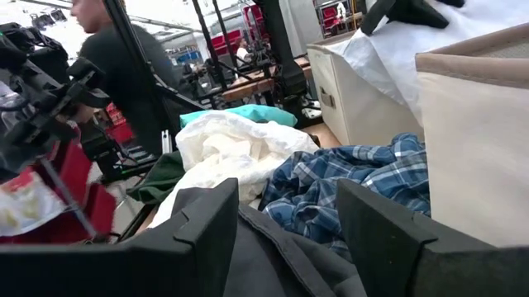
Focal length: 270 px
Is the plaid shirt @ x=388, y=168 left or right of the gripper, and by how much? I need it in millimetres.
115 millimetres to the right, approximately.
Forward distance along the tool axis, fingertips to the plaid shirt? I need it in millimetres.
It's 144 millimetres.
